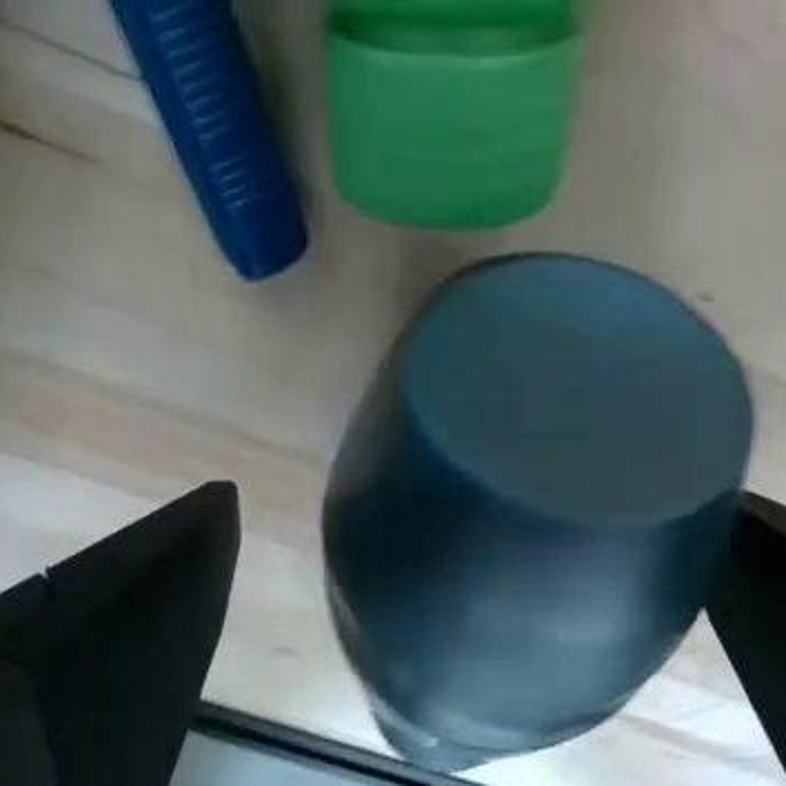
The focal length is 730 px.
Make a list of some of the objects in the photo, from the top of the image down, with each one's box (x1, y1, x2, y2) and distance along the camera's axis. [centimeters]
green bottle: [326, 0, 580, 229], 5.9 cm
dark gray cup: [322, 255, 753, 770], 7.6 cm

